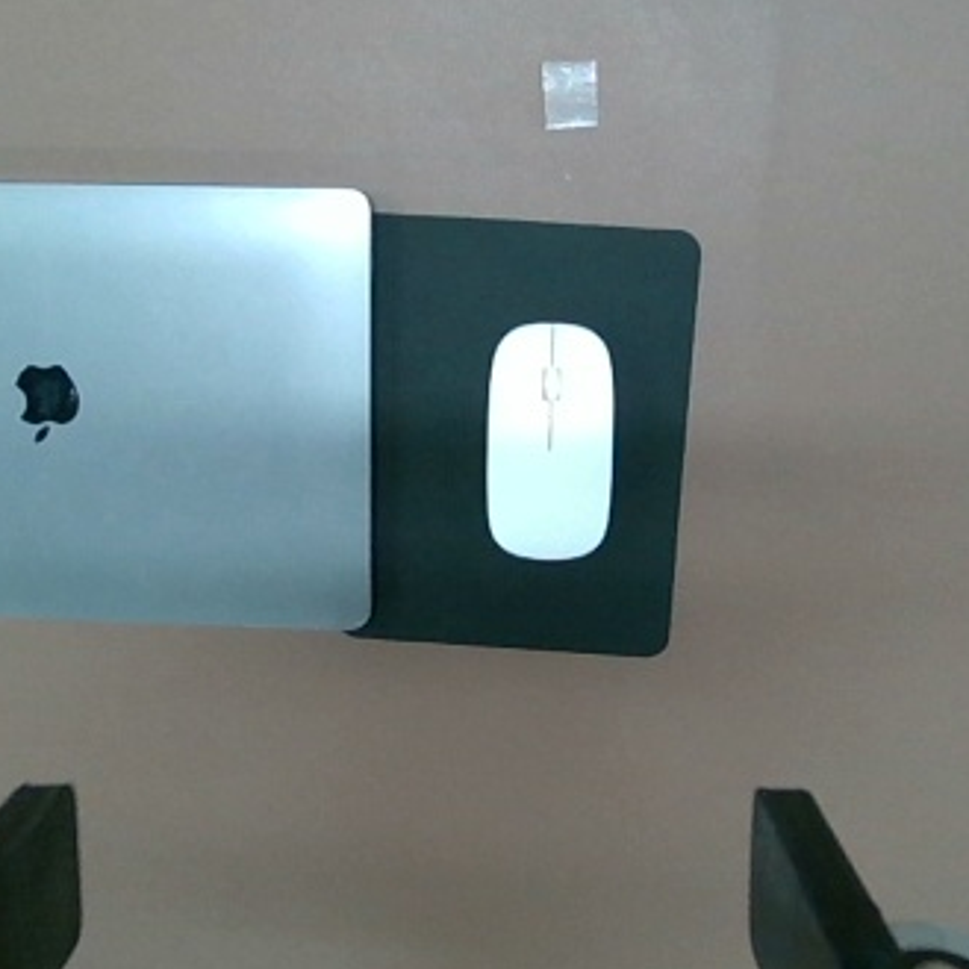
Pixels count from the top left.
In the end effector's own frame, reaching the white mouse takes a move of 4 centimeters right, 3 centimeters up and 37 centimeters forward.
